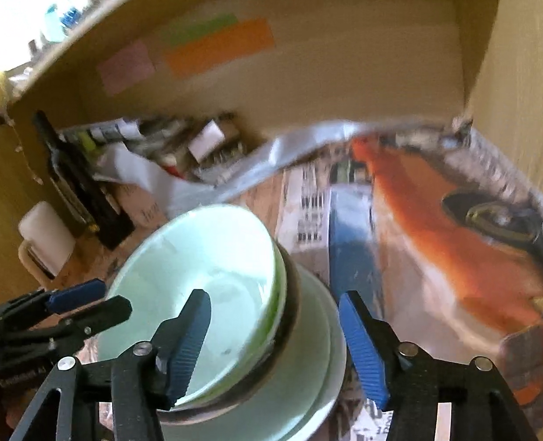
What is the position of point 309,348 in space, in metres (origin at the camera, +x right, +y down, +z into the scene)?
(0.026, 0.087, 0.168)

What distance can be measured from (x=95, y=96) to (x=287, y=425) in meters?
0.698

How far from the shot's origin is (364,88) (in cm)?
40.6

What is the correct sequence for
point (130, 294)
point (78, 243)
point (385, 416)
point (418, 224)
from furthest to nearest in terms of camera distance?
point (78, 243), point (418, 224), point (130, 294), point (385, 416)

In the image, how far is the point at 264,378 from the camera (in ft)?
0.388

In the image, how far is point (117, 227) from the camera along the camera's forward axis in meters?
0.428

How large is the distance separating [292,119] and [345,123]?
97 millimetres

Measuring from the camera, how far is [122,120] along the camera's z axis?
1.260 feet

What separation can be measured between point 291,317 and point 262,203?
269mm

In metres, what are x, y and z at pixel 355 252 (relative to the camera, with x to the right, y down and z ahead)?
(0.087, 0.033, 0.270)

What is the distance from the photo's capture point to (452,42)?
11.76 inches

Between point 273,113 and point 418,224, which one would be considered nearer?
point 418,224

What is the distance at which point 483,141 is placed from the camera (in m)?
0.321

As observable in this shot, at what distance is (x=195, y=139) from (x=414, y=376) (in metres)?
0.467

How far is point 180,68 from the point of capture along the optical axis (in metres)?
0.436

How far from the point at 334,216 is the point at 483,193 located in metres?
0.210

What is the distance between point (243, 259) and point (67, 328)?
0.128m

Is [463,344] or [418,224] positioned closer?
[463,344]

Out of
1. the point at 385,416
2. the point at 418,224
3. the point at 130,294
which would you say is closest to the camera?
the point at 385,416

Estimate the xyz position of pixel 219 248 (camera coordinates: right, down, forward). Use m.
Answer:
(-0.039, 0.021, 0.200)

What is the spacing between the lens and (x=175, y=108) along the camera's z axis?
49.5cm

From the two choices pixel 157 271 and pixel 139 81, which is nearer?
pixel 157 271

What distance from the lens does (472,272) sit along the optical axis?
19.1 cm
